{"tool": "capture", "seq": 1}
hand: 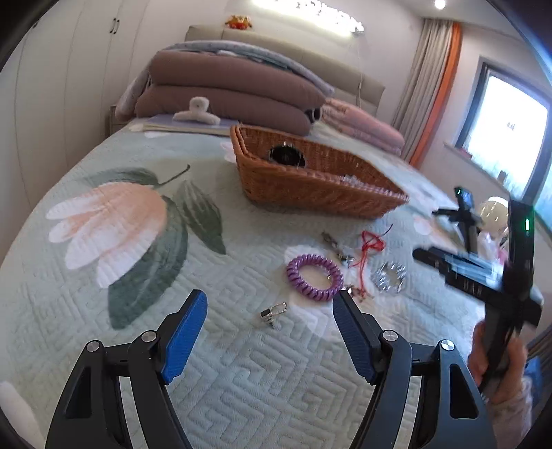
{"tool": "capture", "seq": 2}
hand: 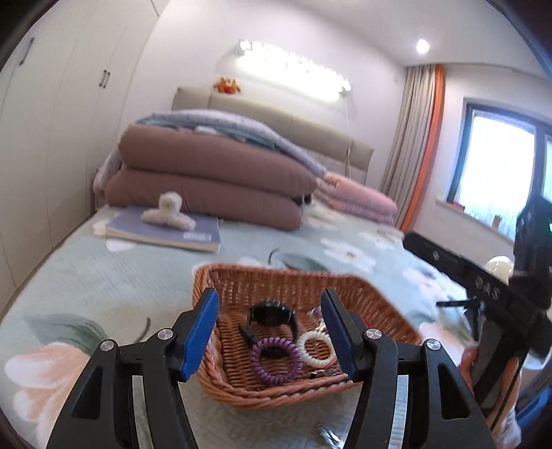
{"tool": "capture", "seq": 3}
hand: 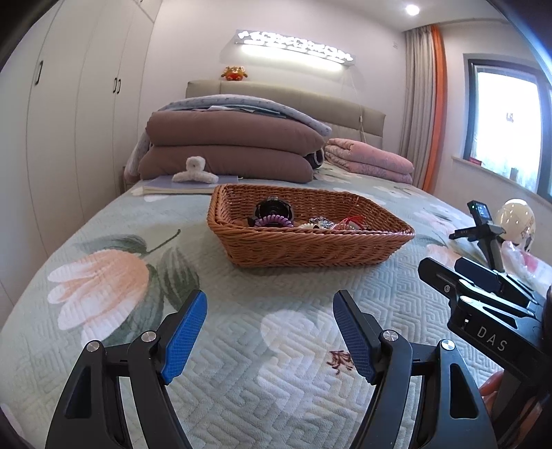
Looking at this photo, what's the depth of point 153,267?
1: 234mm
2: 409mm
1: 234mm
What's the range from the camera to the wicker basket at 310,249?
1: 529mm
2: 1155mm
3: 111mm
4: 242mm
4: 242mm
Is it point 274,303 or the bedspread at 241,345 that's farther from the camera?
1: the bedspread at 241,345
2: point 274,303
2: point 274,303
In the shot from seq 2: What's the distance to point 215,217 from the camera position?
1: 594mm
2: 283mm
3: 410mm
1: 594mm
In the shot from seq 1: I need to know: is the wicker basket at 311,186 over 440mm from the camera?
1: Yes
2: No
2: No
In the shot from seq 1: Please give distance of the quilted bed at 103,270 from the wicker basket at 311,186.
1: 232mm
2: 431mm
1: 232mm
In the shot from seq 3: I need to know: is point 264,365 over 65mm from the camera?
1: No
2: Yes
2: Yes
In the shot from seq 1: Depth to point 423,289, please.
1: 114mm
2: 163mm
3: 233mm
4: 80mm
3: 233mm
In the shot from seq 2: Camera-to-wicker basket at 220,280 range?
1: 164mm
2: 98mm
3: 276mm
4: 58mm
3: 276mm
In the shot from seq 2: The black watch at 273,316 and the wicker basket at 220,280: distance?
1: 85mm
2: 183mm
1: 85mm
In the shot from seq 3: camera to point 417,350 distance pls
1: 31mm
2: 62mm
2: 62mm
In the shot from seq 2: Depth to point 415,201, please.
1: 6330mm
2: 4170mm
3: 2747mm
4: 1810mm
4: 1810mm
